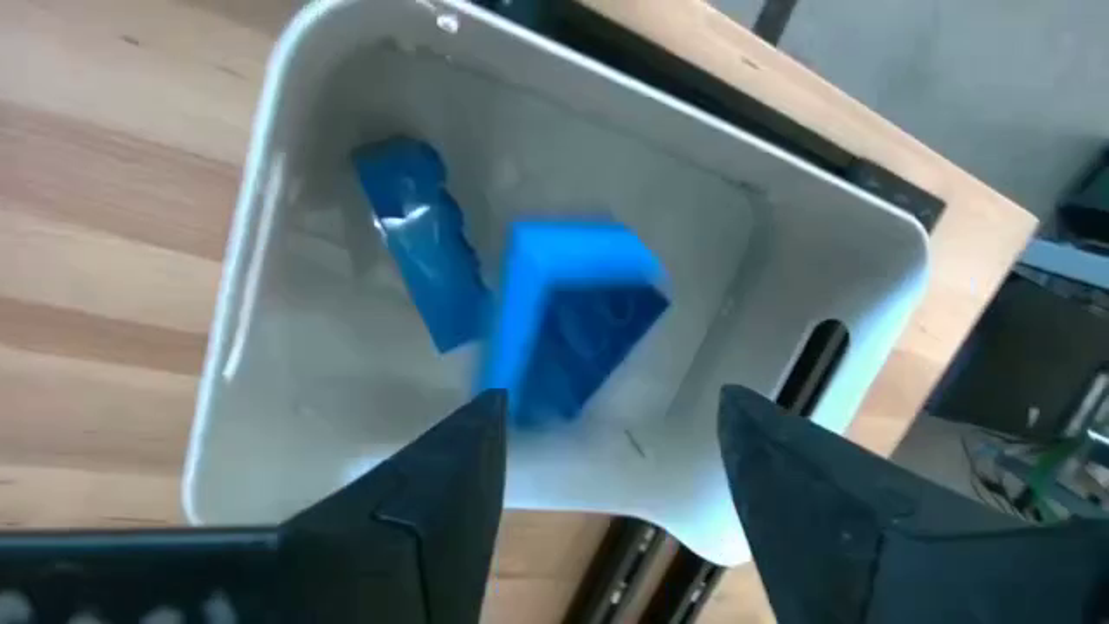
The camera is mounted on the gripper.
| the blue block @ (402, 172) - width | 2.3 centimeters. |
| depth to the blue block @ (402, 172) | 16.2 centimeters. |
